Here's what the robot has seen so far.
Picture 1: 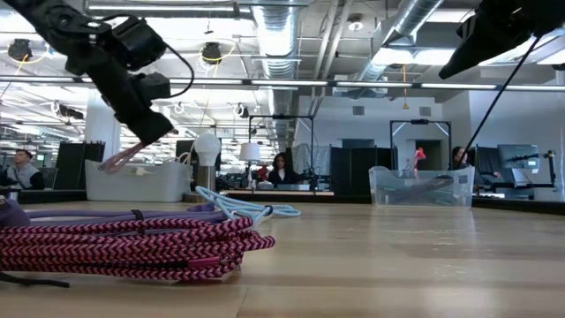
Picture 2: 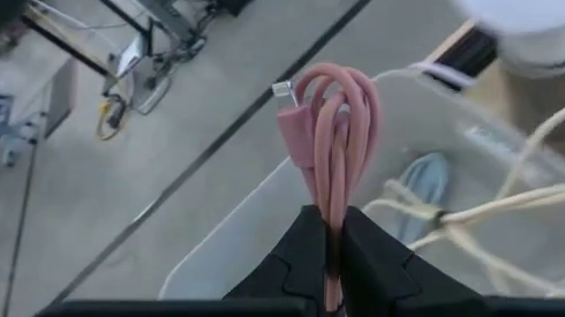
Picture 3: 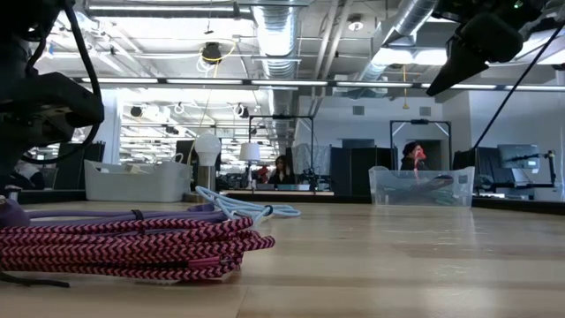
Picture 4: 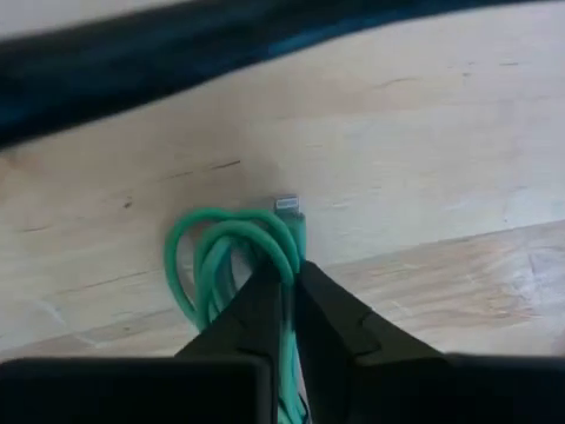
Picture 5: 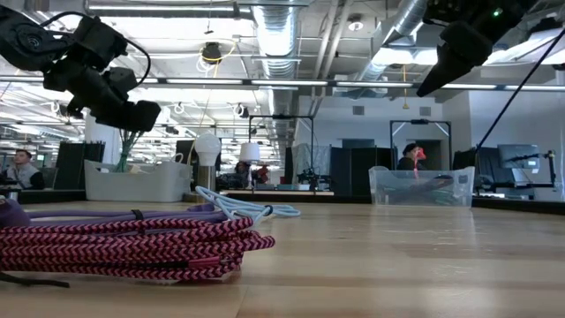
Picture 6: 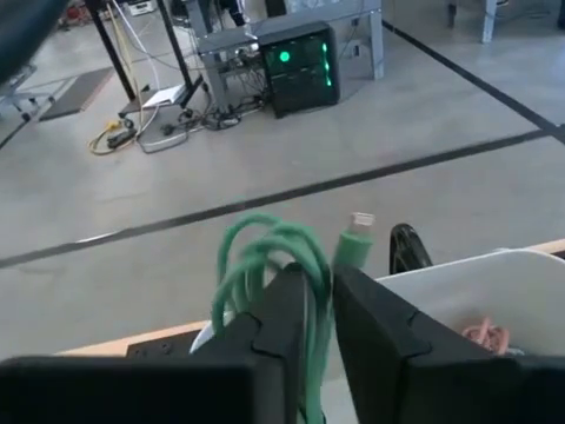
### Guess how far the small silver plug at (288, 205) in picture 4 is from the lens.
about 0.10 m

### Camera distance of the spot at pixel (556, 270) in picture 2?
about 0.18 m

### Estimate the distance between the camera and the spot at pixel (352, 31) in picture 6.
about 2.83 m

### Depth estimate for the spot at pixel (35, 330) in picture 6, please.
about 1.59 m

